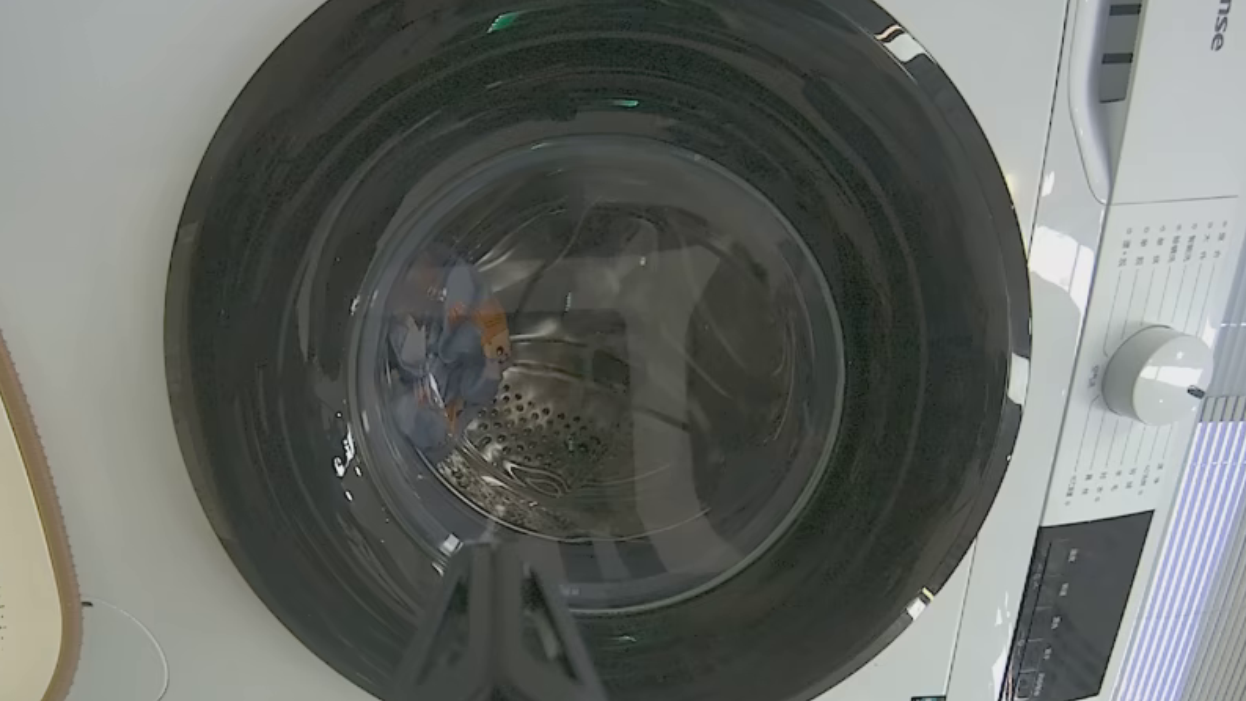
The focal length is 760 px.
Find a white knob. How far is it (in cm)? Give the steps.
Position in the image: (1147, 376)
Edges: (1139, 421), (1173, 327)
Span in pixels = √((1173 - 1139)² + (421 - 327)²) = 100 px
True span ≈ 5.2 cm
Depth = focal length × true span / span in pixels = 760 × 5.2 / 100 = 39.5 cm
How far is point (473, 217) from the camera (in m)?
0.430
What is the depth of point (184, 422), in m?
0.413
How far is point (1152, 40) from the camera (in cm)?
33.1
